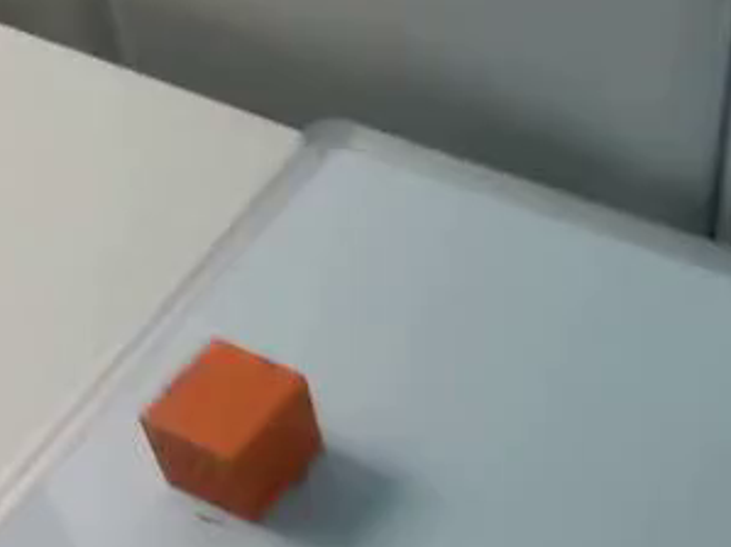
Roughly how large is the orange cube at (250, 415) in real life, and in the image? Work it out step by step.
Physical size ≈ 7.3 cm
Opposite edges: (178, 487), (294, 372)
Size in the image = √((294 - 178)² + (487 - 372)²) = 163 px
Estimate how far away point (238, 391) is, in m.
0.62
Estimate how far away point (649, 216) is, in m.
0.78
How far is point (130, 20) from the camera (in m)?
0.89
